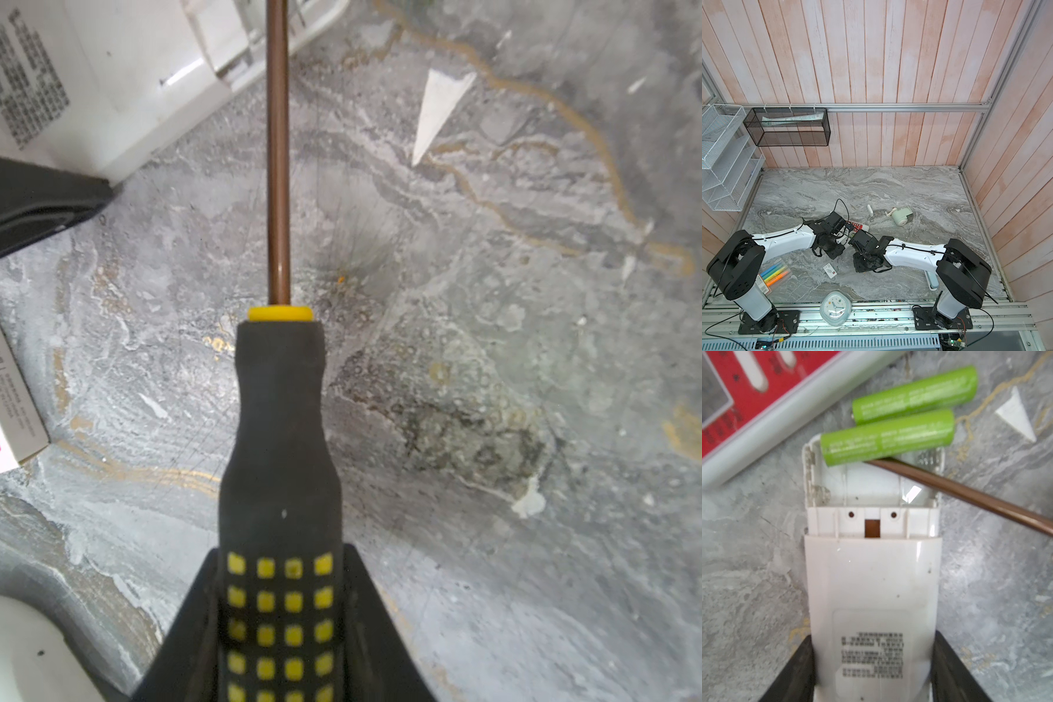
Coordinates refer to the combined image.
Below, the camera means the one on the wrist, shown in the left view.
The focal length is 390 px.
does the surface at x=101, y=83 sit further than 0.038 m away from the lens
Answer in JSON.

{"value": true}

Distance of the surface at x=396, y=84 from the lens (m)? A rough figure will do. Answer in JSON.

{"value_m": 0.09}

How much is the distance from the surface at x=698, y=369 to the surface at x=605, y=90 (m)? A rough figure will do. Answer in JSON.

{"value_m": 0.06}

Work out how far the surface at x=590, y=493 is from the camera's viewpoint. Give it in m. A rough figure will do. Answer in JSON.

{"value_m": 0.11}

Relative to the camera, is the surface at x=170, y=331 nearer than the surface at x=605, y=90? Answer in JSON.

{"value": false}

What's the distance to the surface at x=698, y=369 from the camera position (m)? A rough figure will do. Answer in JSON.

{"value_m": 0.10}

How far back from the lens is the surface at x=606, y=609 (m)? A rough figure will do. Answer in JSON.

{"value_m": 0.12}

